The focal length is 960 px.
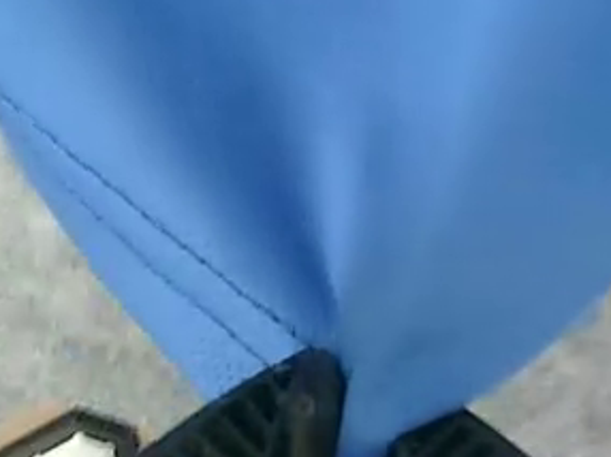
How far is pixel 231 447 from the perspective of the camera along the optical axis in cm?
11.4

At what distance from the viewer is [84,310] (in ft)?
0.755

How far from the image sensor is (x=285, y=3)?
152 mm

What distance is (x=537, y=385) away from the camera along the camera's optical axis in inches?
8.64

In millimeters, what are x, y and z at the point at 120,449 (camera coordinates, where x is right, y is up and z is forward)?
(-46, -56, 252)

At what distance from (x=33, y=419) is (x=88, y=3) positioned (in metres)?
0.129

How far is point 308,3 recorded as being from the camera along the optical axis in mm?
151

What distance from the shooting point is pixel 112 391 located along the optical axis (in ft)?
0.797

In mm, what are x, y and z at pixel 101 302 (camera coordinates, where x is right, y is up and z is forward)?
(-46, -17, 228)

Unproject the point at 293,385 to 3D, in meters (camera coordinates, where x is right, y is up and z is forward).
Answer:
(-0.001, -0.021, 0.128)

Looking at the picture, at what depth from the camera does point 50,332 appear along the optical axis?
23.5cm

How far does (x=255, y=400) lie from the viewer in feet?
0.407

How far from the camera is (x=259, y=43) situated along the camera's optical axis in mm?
154
